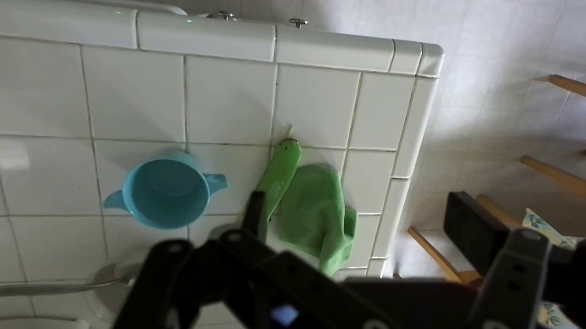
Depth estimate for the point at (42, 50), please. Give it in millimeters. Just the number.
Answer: 373
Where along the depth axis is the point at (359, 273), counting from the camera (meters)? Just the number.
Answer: 0.592
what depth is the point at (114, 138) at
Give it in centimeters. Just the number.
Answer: 42.3
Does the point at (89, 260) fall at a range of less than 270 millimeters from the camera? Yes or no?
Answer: no
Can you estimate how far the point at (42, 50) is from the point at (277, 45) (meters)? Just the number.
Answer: 0.261
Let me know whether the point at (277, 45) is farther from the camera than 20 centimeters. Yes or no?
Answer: yes
